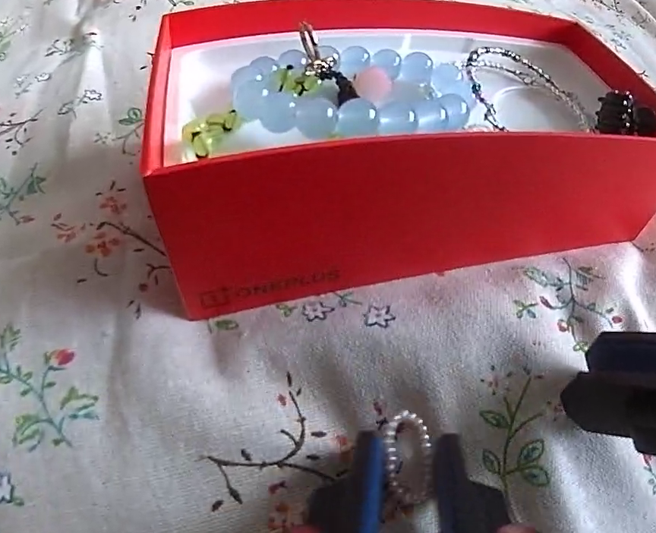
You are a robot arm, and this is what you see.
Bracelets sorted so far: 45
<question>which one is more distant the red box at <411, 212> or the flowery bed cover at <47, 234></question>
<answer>flowery bed cover</answer>
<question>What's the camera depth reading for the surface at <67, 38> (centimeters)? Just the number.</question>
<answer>22.2</answer>
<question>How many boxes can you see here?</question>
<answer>Just one</answer>
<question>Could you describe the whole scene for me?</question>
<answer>An open red box with a white interior sits on a pale cloth printed with flowers and leafy sprigs. Inside it are beaded pieces, including a pale blue bracelet, some green beads and a dark beaded item. In front, the dark jaws of a gripper are around a little loop of pearly beads.</answer>
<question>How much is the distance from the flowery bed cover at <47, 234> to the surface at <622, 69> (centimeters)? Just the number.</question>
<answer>22.8</answer>
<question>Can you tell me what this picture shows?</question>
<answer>A gripper is holding a small ring of pearly beads over a floral cloth, in front of an open box of beaded jewellery.</answer>
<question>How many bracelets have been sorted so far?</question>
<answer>45 bracelets</answer>
